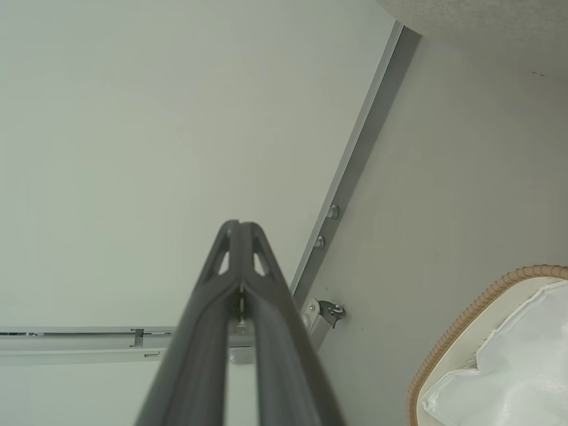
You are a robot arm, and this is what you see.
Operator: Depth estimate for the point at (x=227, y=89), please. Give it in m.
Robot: Around 0.60 meters
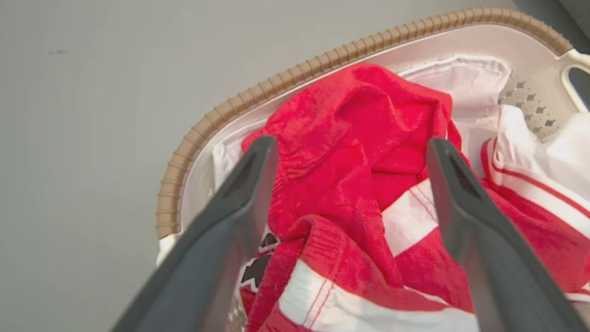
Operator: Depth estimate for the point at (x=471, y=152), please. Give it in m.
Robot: Around 0.29 meters
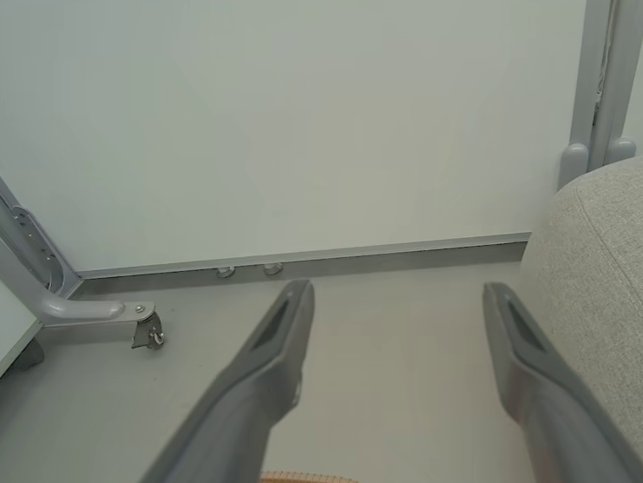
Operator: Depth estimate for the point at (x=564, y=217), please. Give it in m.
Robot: Around 0.35 meters
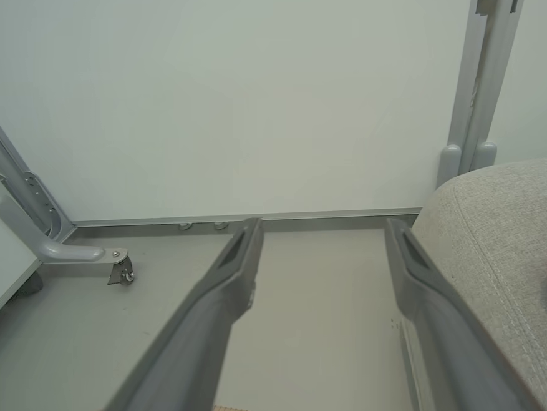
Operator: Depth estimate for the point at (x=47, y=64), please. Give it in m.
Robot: Around 0.58 meters
